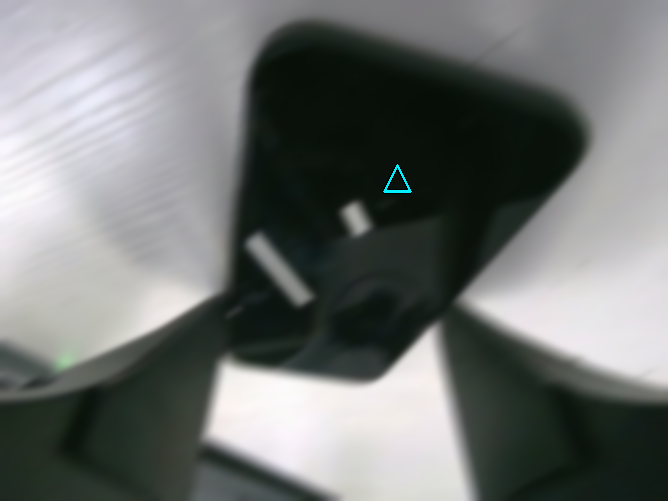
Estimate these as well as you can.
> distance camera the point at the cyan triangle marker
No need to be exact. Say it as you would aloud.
ten centimetres
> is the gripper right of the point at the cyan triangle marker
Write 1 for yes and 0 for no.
0
